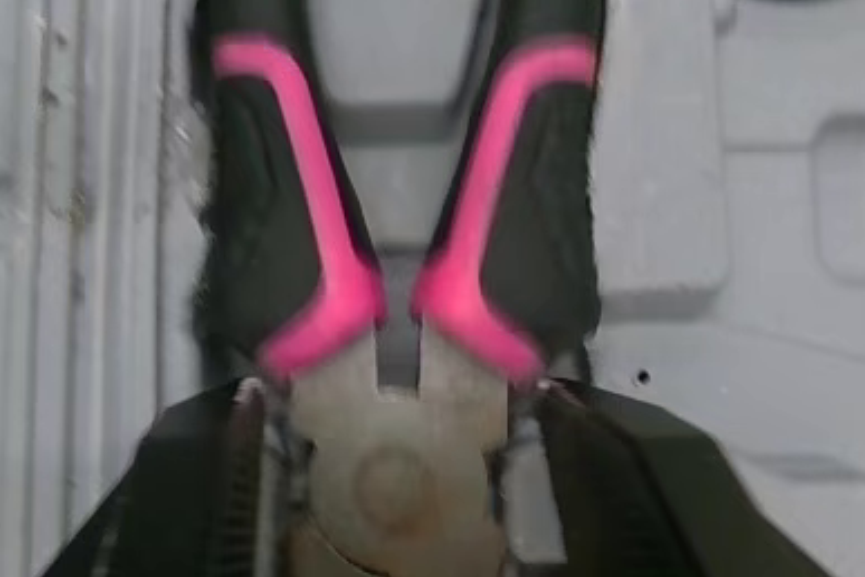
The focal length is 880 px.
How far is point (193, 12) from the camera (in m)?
0.12
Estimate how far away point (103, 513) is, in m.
0.07
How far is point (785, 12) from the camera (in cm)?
12.5
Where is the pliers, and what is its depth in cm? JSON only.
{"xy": [396, 537], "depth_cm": 10.2}
